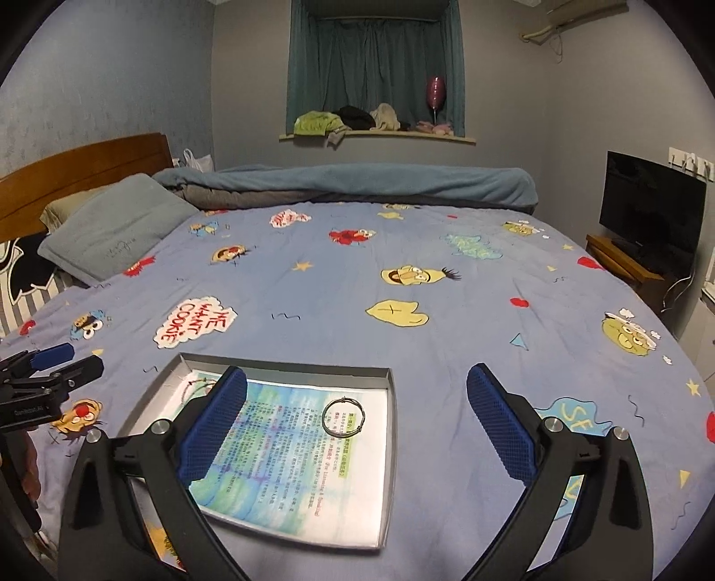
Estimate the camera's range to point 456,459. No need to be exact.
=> 22 centimetres.
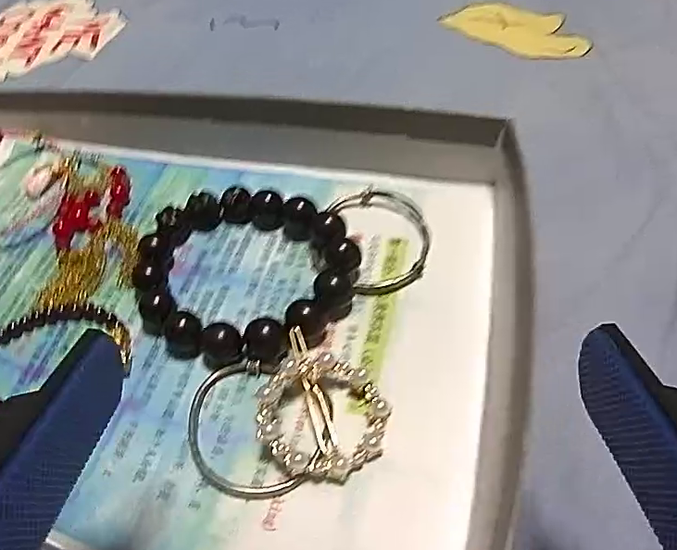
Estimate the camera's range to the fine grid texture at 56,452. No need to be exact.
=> 8 centimetres.
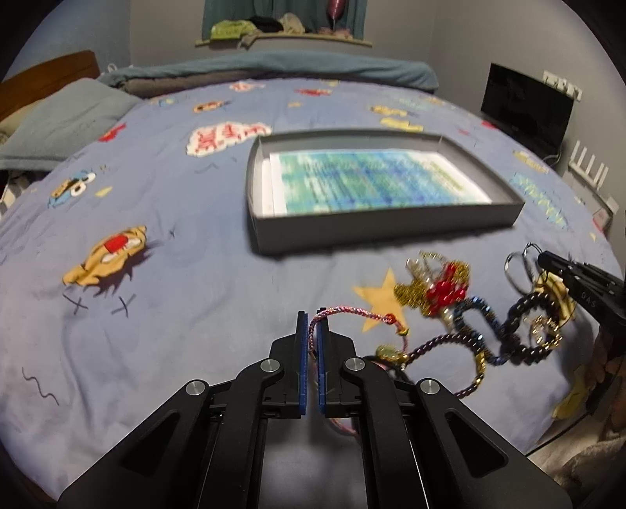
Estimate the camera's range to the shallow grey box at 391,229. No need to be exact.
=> 19 centimetres.
